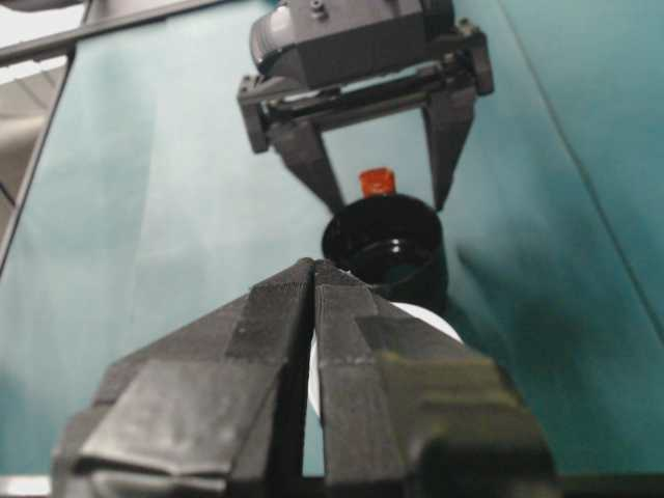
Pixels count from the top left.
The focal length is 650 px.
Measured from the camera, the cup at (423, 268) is 35.4 cm away.
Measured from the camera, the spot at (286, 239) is 48.8 cm away.
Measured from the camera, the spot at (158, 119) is 63.6 cm away.
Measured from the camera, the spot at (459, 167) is 49.7 cm away.
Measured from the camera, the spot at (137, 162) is 59.7 cm away.
